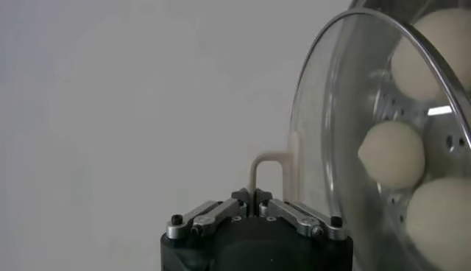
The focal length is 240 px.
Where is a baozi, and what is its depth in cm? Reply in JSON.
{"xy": [391, 155], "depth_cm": 23.0}
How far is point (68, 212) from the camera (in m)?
0.487
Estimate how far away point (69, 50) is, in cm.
49.4
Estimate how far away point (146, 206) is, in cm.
48.6
